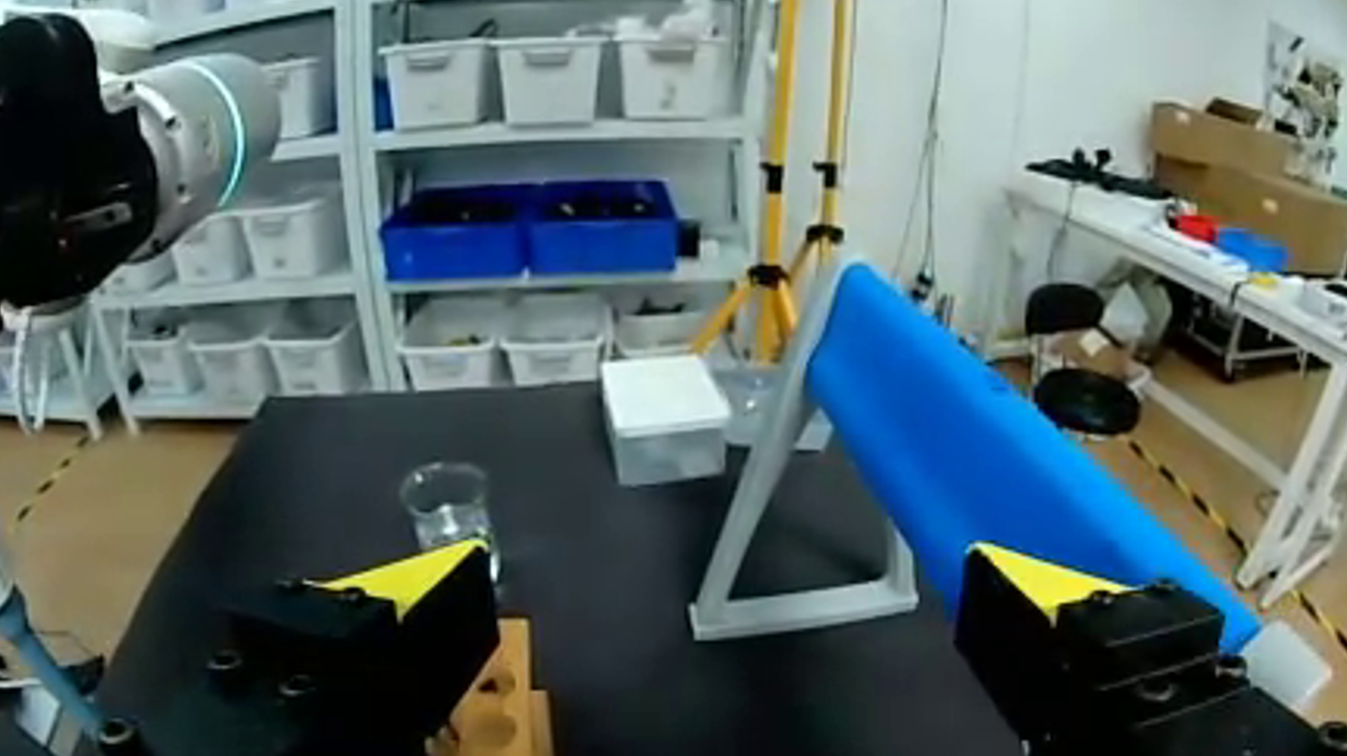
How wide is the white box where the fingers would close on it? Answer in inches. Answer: Roughly 4.2 in.
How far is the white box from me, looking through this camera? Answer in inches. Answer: Its depth is about 22.8 in.
